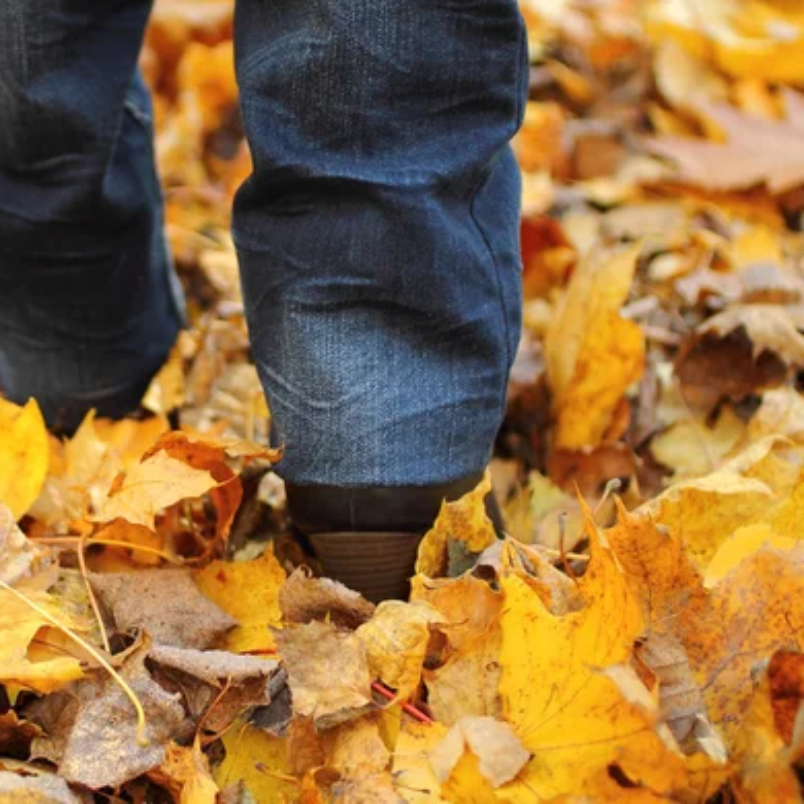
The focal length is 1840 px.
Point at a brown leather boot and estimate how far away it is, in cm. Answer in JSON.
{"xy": [372, 530], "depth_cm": 87.8}
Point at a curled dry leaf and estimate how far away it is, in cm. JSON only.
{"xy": [324, 673], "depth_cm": 80.1}
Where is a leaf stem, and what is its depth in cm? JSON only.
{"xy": [62, 629], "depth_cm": 80.5}
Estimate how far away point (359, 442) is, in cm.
86.1
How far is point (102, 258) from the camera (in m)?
1.043
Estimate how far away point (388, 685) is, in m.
0.807
